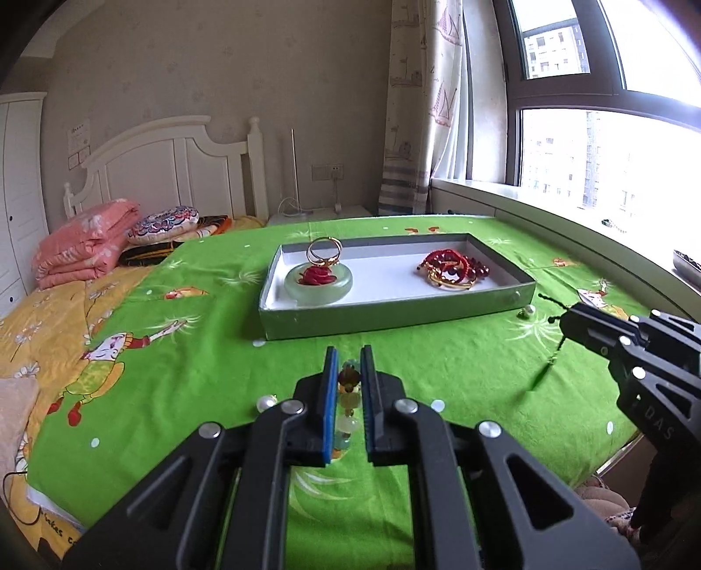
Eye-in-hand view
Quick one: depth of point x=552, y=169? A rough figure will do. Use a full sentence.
The camera is separated from point x=552, y=169 by 0.82m.
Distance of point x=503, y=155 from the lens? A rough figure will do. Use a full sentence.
The depth of point x=503, y=155 is 1.00m.
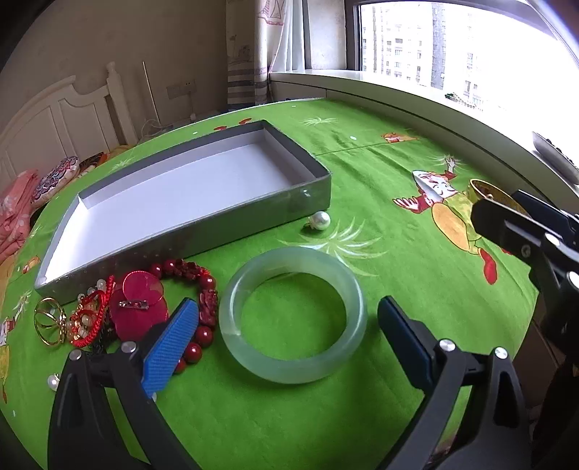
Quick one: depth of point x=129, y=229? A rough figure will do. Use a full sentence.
The camera is separated from point x=129, y=229 by 0.18m.
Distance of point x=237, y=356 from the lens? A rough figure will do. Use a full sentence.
The depth of point x=237, y=356 is 0.09m.
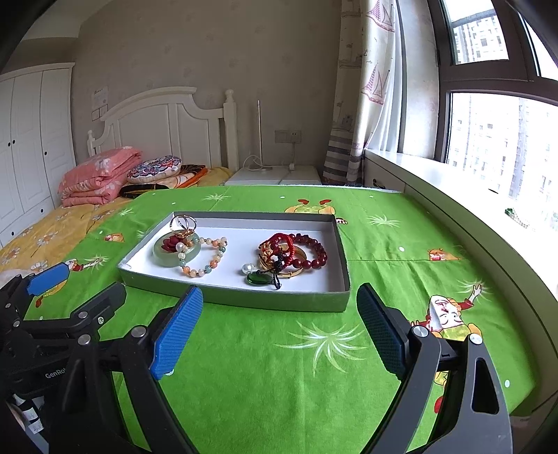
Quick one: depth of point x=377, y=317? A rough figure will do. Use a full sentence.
The camera is separated from point x=377, y=317 by 0.08m.
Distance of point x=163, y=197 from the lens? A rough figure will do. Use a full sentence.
The depth of point x=163, y=197 is 0.54m.
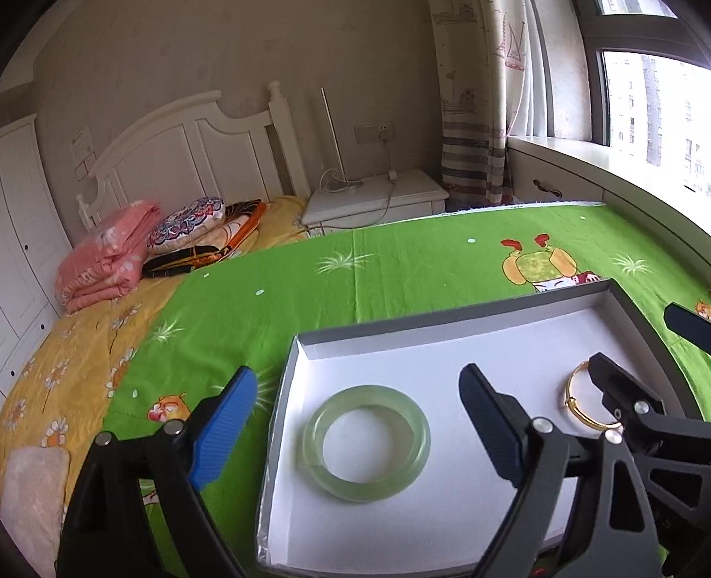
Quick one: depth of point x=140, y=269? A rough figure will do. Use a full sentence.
The camera is separated from point x=140, y=269 by 0.97m.
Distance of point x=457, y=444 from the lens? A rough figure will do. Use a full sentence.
The depth of point x=457, y=444 is 0.15m.
